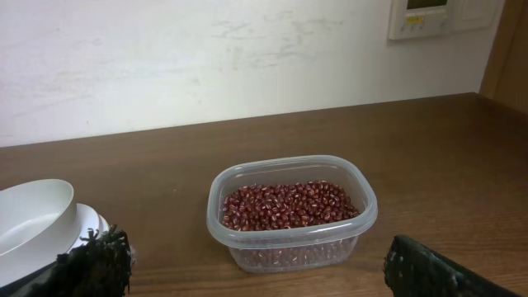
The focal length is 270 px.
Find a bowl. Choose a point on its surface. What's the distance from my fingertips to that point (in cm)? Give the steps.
Where the fingertips would meet: at (261, 246), depth ≈ 9.5 cm
Bowl: at (275, 251), depth ≈ 24.2 cm
Ahead = object depth - fingertip depth = 24.2 - 9.5 = 14.7 cm
Right of the fingertips ≈ 1.3 cm
Down from the fingertips ≈ 5.9 cm
Total distance = sqrt(ahead^2 + right^2 + down^2) = sqrt(14.7^2 + 1.3^2 + 5.9^2) = 15.9 cm
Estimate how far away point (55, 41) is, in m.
0.518
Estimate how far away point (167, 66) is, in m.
0.556
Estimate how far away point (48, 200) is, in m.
0.309
